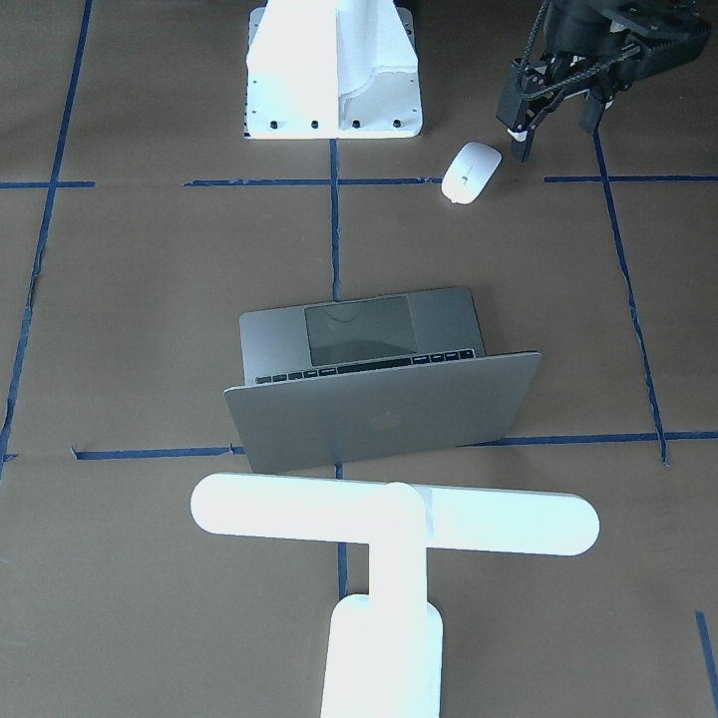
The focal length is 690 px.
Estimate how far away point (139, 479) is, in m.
0.811
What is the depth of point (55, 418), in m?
0.839
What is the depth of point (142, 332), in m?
0.884
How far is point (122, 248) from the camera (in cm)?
93.4
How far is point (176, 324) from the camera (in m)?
0.892
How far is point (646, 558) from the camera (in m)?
0.798
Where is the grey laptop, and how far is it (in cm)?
(341, 383), 65.2 cm
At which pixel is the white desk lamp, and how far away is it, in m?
(384, 653), 0.423 m
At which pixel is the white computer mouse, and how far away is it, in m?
(471, 170), 0.986 m
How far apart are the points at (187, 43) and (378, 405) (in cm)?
74.3
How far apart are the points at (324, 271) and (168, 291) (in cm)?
21.0
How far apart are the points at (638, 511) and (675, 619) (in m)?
0.123
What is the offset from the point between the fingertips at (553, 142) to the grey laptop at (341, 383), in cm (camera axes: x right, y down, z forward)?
-21.3, 24.5, -5.0
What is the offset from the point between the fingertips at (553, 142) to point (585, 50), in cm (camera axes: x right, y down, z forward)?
-0.2, -3.9, -11.9
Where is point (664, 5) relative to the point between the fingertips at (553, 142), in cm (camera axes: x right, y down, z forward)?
4.9, -5.7, -15.7
